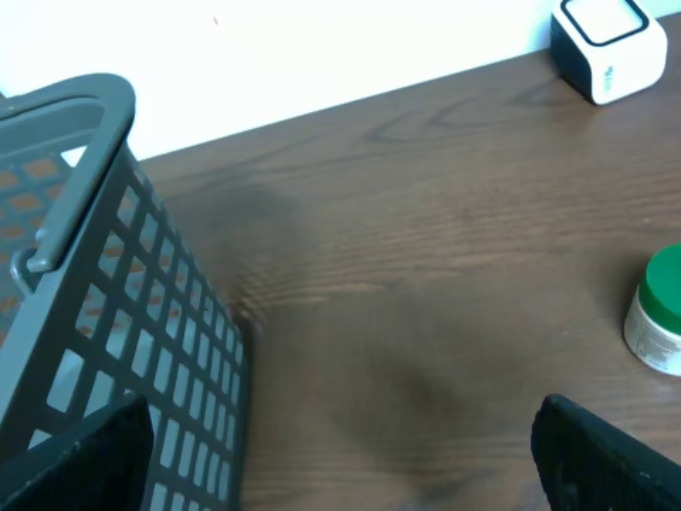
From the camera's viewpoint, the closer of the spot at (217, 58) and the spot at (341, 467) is the spot at (341, 467).
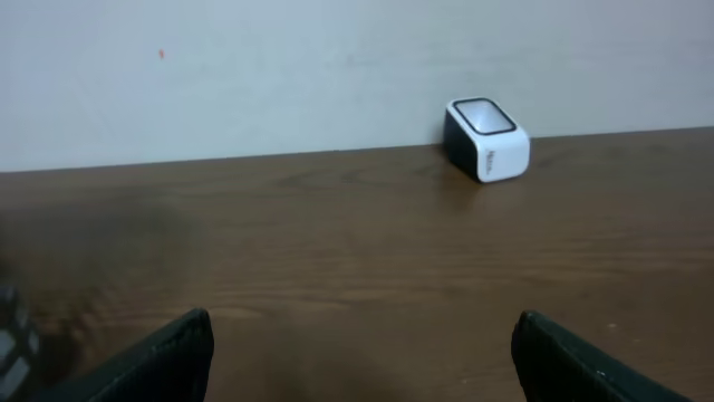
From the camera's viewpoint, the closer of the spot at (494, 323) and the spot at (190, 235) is the spot at (494, 323).
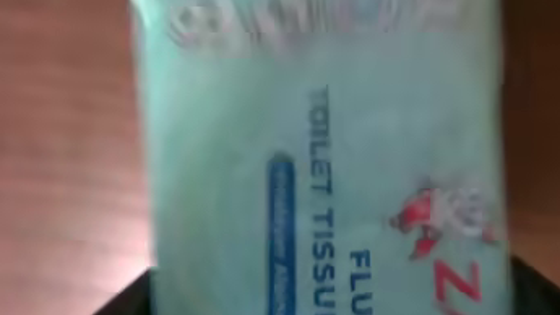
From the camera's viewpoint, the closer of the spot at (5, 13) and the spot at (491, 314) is the spot at (491, 314).
